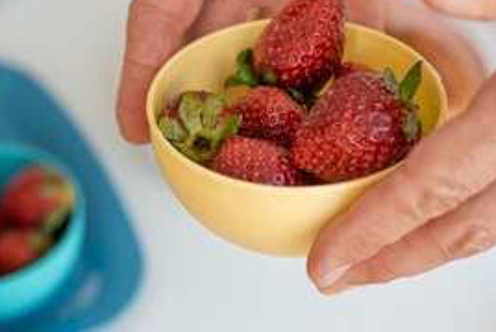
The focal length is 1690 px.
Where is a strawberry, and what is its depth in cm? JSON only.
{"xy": [359, 127], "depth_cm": 63.4}
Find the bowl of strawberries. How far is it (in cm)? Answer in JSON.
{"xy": [287, 121], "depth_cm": 66.5}
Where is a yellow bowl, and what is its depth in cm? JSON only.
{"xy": [248, 199], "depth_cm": 63.2}
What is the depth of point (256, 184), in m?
0.630
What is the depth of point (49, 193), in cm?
91.2
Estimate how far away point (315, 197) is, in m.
0.630
